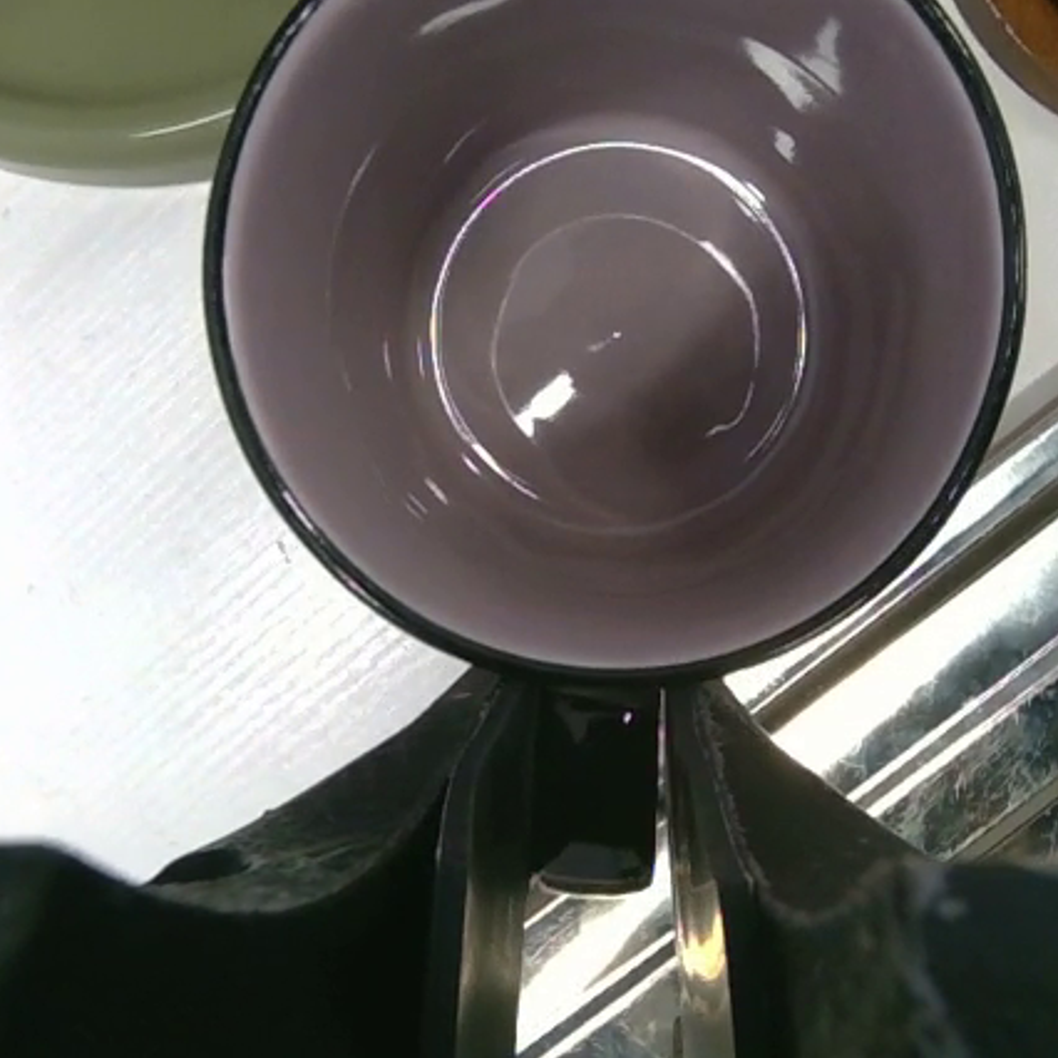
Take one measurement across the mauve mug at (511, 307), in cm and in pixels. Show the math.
Actual size ≈ 8.6 cm
Endpoints: (207, 307), (1019, 307)
Size in the image = 1019 − 207 = 812 px
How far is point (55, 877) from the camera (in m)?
0.034
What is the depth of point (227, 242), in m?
0.114
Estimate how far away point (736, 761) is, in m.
0.098
